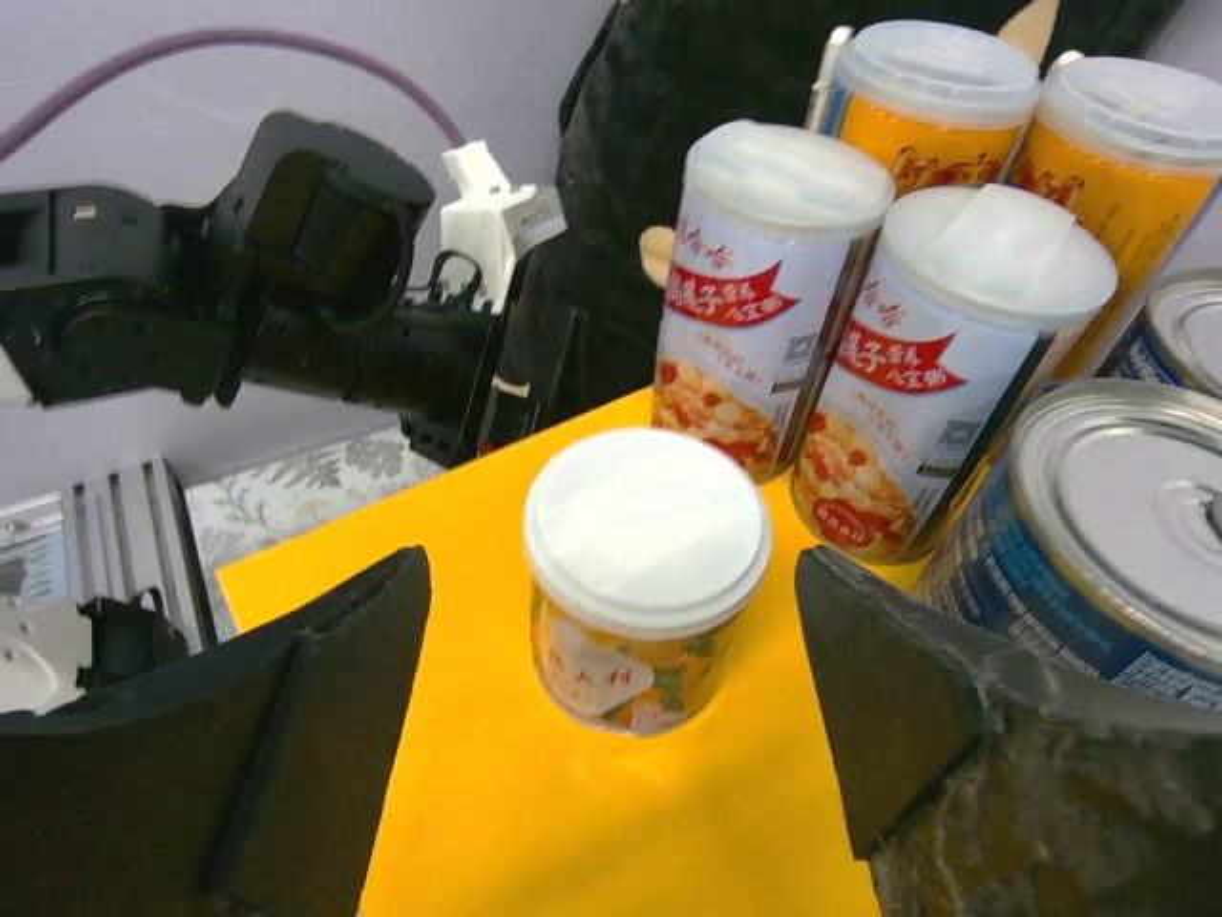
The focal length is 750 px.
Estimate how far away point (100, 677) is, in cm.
42.9
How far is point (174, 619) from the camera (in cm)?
61.9
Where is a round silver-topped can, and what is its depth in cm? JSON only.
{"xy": [1083, 553], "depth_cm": 15.7}
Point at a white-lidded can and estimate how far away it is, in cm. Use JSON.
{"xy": [986, 277], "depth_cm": 20.3}
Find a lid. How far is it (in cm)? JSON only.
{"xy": [646, 524], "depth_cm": 19.9}
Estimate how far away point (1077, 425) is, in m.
0.182
